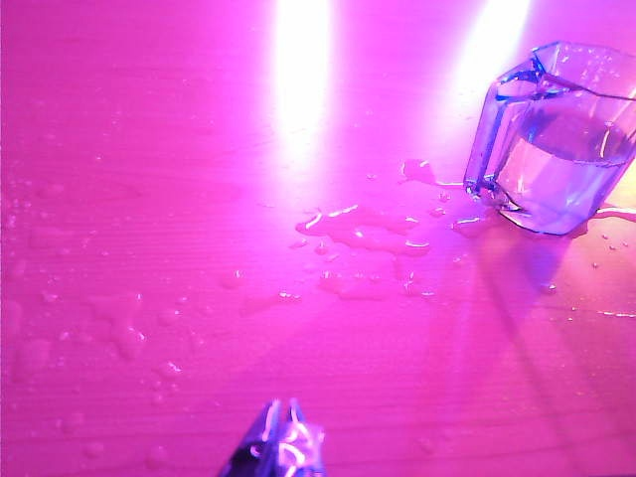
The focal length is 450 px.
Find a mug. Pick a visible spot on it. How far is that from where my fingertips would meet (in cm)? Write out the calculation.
Where the fingertips would meet: pixel (282, 420), depth ≈ 9.5 cm
Mug: pixel (556, 139), depth ≈ 26.0 cm
Ahead = object depth − fingertip depth = 26.0 − 9.5 = 16.5 cm
Right of the fingertips ≈ 14.1 cm
Down from the fingertips ≈ -9.5 cm
Straight-line distance = √(ahead² + right² + down²) = √(16.5² + 14.1² + (-9.5)²) = 23.7 cm
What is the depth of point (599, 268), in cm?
29.1
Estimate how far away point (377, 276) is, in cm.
27.1
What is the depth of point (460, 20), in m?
0.64
